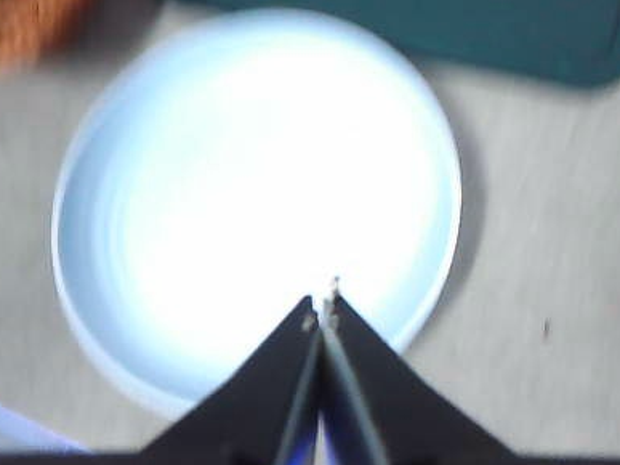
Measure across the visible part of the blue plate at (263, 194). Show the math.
Real size ≈ 20.1 cm
Opposite edges: (54, 259), (453, 142)
Size in the image = sqrt((453 - 54)^2 + (259 - 142)^2) = 416 px
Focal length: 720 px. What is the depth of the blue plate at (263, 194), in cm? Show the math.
Depth = focal length * real size / size in the image = 720 * 20.1 / 416 = 34.8 cm
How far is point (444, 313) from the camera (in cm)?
32.8
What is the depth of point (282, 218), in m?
0.357
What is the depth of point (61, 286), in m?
0.345
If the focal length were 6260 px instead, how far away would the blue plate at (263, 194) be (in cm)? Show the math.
Depth = focal length * real size / size in the image = 6260 * 20.1 / 416 = 302.5 cm
